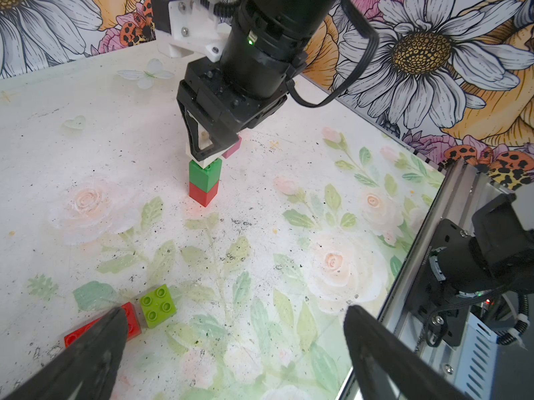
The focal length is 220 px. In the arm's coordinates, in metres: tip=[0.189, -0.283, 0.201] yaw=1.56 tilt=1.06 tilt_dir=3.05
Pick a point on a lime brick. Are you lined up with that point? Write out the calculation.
Lime brick: at (158, 306)
Where the gripper would land if lowered straight down: (212, 339)
Error right in the picture ≈ -0.062 m
Error up in the picture ≈ 0.028 m
Picture right, in the arm's axes = (cos(yaw), sin(yaw)) = (cos(1.56), sin(1.56)) = (0.011, 1.000)
Picture up, in the arm's axes = (-sin(yaw), cos(yaw)) = (-1.000, 0.011)
Move = error right × picture right + error up × picture up = -0.062 × (0.011, 1.000) + 0.028 × (-1.000, 0.011) = (-0.029, -0.062) m
Target = tip + move = (0.189, -0.283) + (-0.029, -0.062) = (0.160, -0.345) m
Distance to move = √((-0.029)² + (-0.062)²) = 0.068 m
Lined up (within 0.02 m)? 0.068 ≥ 0.02, so no
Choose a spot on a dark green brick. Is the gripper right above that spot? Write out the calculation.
Dark green brick: at (204, 175)
Where the gripper would land if lowered straight down: (212, 339)
Error right in the picture ≈ -0.026 m
Error up in the picture ≈ 0.170 m
Picture right, in the arm's axes = (cos(yaw), sin(yaw)) = (cos(1.56), sin(1.56)) = (0.011, 1.000)
Picture up, in the arm's axes = (-sin(yaw), cos(yaw)) = (-1.000, 0.011)
Move = error right × picture right + error up × picture up = -0.026 × (0.011, 1.000) + 0.170 × (-1.000, 0.011) = (-0.170, -0.024) m
Target = tip + move = (0.189, -0.283) + (-0.170, -0.024) = (0.019, -0.307) m
Distance to move = √((-0.170)² + (-0.024)²) = 0.172 m
Lined up (within 0.02 m)? 0.172 ≥ 0.02, so no
